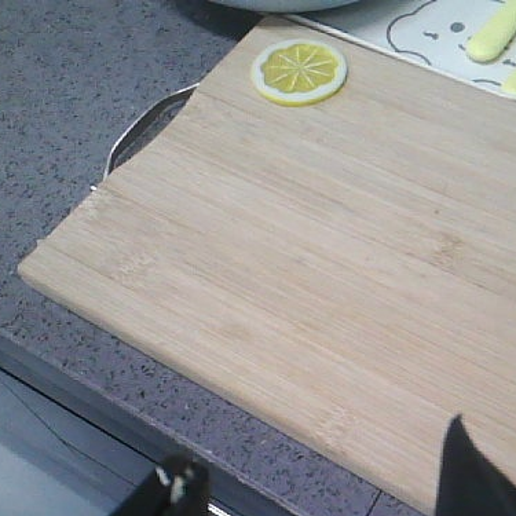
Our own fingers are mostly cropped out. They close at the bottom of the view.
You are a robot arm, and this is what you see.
* **lateral move to align with the light wooden cutting board at (420, 275):** right by 0.053m
* **TCP to the light wooden cutting board at (420, 275) along tool axis:** 0.226m
